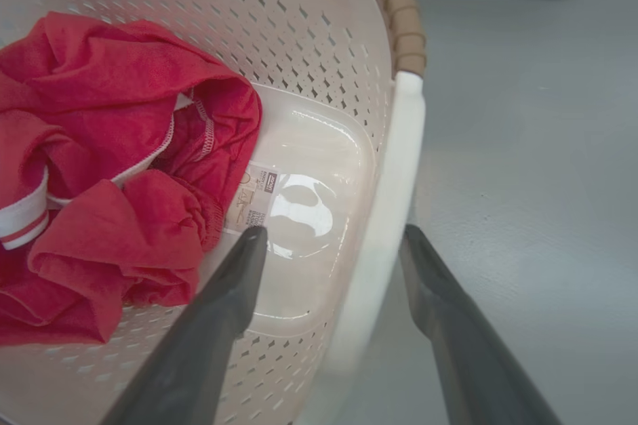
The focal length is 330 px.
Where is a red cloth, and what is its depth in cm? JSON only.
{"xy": [32, 270], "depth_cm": 15.7}
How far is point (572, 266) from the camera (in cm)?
21.3
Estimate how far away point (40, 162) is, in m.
0.172
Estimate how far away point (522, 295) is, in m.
0.218
